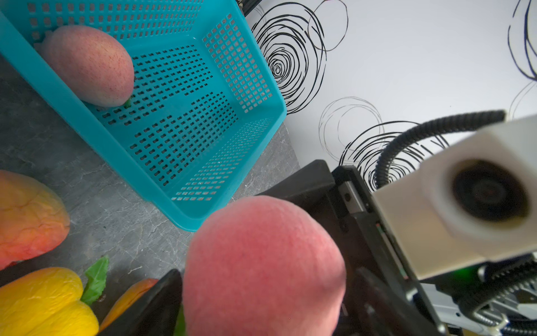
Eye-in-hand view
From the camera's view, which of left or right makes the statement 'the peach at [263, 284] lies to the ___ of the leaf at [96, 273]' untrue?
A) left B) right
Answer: A)
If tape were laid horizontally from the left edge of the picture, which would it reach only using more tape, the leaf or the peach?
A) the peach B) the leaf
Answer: A)
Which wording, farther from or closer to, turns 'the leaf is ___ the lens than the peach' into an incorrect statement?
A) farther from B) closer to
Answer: B)
